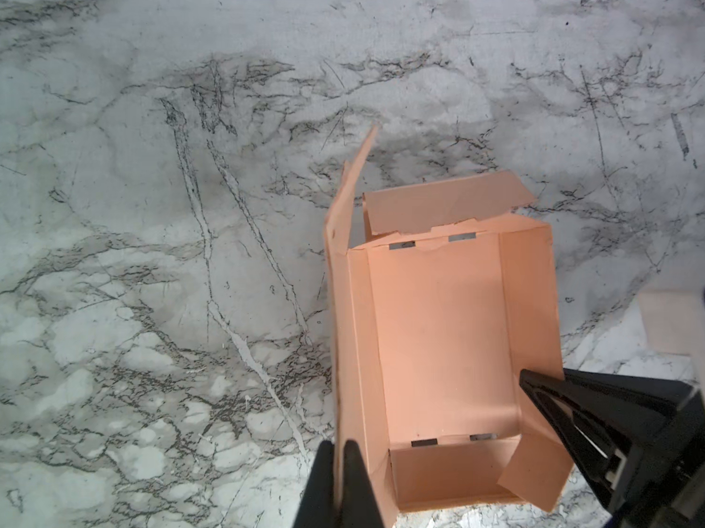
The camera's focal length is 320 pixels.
The real-world distance between the spot at pixel x=215, y=484 and the spot at pixel x=441, y=302 is approximately 20.5 centimetres.
From the viewpoint of this photo, the spot at pixel x=193, y=522 is 21.0 centimetres away.
As the crow flies, the spot at pixel x=405, y=113 to the spot at pixel x=193, y=522 is 33.8 centimetres.
Judging by eye, the spot at pixel x=175, y=28 is 24.5 centimetres from the camera.
Judging by eye, the spot at pixel x=215, y=484 is 21.6 centimetres from the camera.
From where the picture was taken, the spot at pixel x=405, y=113 is about 27.8 centimetres away.
The camera is separated from the spot at pixel x=62, y=315 by 20.7 centimetres.
The camera sees the spot at pixel x=557, y=72 at a depth of 31.5 centimetres.
